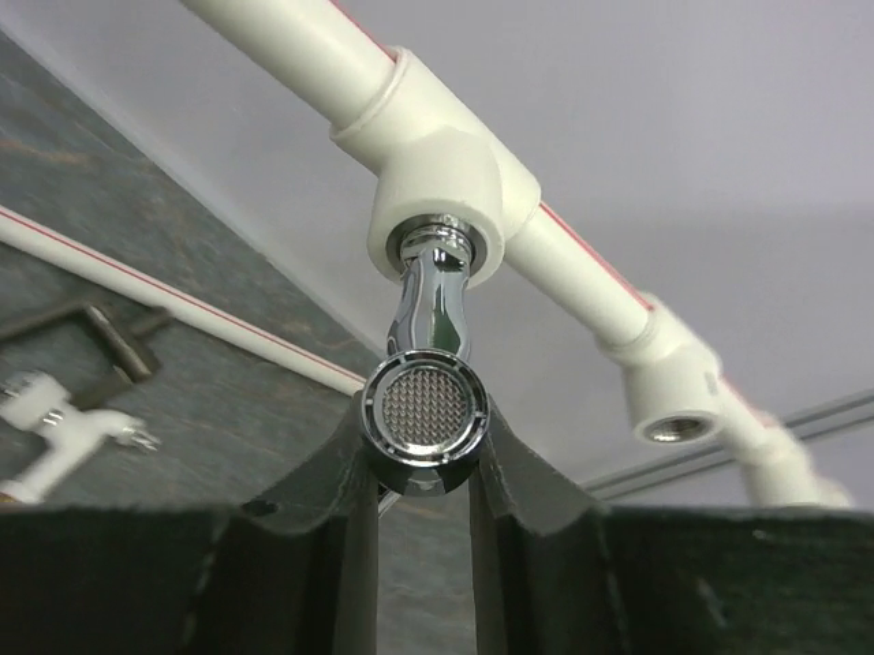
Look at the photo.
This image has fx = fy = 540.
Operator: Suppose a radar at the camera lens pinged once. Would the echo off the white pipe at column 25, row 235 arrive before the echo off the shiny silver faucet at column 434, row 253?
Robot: No.
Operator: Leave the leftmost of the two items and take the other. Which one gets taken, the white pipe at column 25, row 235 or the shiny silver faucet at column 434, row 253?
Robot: The shiny silver faucet.
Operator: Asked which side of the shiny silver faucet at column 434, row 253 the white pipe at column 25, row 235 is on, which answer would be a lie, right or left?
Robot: Right.
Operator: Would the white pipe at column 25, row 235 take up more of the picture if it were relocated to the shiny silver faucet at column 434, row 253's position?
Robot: Yes.
